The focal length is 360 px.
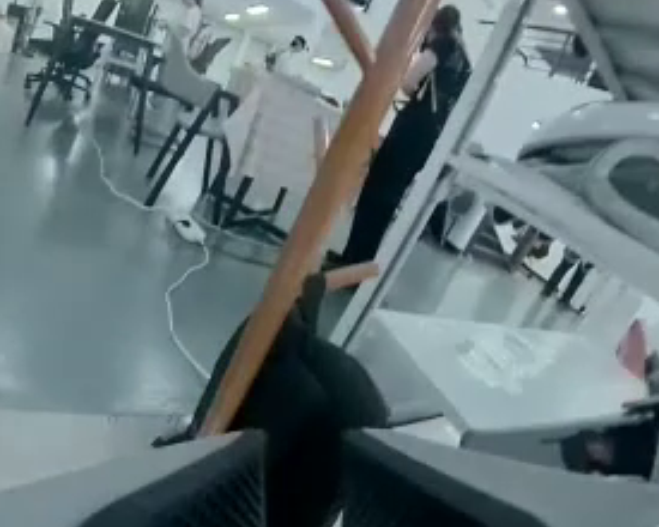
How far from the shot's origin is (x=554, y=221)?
0.464m

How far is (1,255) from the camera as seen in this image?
0.882 meters

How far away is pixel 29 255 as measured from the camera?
94.9 centimetres

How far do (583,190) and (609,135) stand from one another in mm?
99

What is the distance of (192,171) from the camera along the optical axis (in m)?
2.300

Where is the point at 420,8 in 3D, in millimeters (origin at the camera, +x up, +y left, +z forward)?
(200, -75, 247)

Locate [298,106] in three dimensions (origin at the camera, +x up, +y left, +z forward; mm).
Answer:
(643, 122, 1399)

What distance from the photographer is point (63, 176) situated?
147.0 centimetres

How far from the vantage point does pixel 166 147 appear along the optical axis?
1.834 meters

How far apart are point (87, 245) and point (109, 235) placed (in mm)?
120

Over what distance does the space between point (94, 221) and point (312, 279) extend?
132.4 centimetres

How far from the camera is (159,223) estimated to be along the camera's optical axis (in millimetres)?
1490

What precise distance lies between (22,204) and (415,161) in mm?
1708

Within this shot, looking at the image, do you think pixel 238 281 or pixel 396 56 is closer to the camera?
pixel 396 56

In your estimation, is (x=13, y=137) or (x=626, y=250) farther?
(x=13, y=137)

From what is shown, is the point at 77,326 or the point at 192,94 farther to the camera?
the point at 192,94

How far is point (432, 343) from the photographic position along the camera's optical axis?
757 mm

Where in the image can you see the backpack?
[303, 396]
